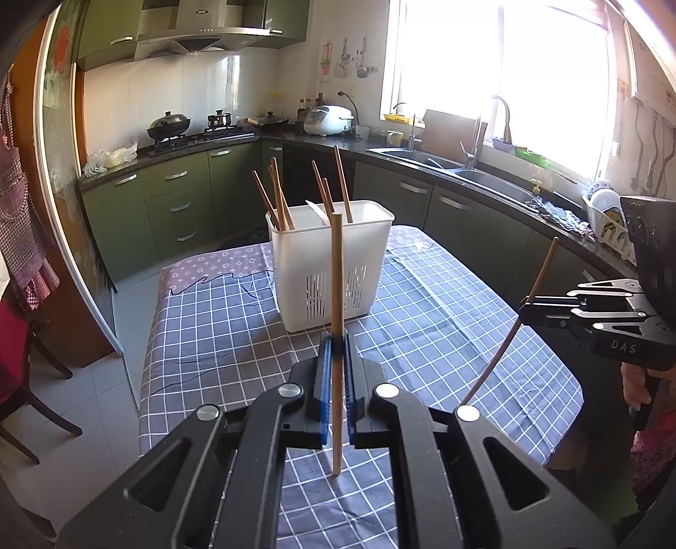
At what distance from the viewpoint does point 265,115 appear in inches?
73.98

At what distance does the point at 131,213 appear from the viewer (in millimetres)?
1194

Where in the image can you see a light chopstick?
(336, 270)

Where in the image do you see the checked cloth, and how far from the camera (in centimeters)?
[220, 338], 33.3 centimeters

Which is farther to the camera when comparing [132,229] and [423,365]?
[132,229]

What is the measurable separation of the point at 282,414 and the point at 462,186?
36.87 inches

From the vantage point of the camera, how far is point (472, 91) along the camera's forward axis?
106.7 centimetres

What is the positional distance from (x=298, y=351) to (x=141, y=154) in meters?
1.88

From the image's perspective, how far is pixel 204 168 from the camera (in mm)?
1422

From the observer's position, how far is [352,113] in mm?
1608

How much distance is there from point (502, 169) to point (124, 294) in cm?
242.3

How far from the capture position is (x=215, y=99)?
159.8 cm

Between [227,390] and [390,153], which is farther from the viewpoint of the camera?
[390,153]

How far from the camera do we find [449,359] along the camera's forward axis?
0.33 meters

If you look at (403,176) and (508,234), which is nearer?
(508,234)

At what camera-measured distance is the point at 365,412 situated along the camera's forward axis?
0.08 metres

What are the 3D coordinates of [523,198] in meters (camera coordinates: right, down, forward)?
(0.858, -0.359, 0.921)

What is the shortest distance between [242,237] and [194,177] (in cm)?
62.8

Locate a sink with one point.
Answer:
[427,158]

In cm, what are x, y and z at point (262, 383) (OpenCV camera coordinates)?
(-8.8, 12.7, 28.4)
